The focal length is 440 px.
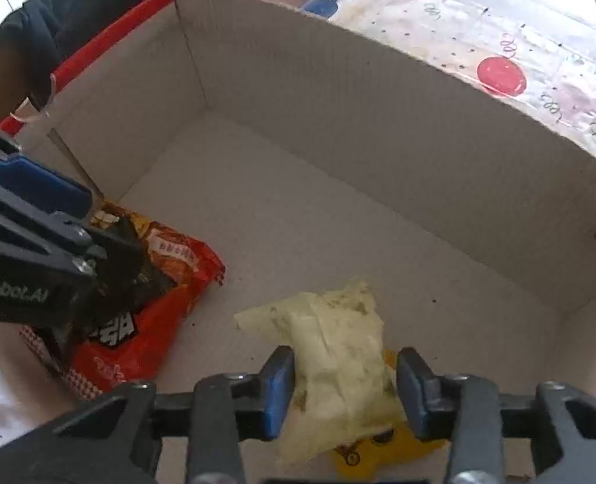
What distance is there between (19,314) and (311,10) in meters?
0.352

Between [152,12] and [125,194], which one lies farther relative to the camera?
[125,194]

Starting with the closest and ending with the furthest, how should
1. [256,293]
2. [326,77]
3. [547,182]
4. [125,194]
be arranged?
[547,182], [326,77], [256,293], [125,194]

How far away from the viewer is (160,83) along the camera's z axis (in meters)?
0.252

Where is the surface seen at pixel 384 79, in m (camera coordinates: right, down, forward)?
(0.036, -0.070, 0.179)

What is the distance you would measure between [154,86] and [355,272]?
0.164 metres

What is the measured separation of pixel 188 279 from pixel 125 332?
0.137ft

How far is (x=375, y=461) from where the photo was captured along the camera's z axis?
174mm

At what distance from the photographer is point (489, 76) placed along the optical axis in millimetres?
296

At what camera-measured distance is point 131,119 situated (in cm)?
24.9

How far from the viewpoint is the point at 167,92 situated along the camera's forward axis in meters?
0.261

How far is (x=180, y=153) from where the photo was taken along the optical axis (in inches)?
11.27

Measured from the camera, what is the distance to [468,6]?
13.47 inches

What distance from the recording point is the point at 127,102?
238mm

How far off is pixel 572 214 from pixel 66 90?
245 mm

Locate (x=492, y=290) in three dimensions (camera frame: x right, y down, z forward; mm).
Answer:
(103, 26, 218)

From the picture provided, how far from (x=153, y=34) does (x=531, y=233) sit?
0.226 metres

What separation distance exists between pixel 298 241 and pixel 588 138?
0.220 meters

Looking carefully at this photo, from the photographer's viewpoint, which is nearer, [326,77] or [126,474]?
[126,474]

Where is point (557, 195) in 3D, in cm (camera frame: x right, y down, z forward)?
(10.3, -1.9, 15.4)

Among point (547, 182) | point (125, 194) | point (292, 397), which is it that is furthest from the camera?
point (125, 194)

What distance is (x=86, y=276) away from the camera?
10.8 centimetres

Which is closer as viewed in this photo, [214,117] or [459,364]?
[459,364]
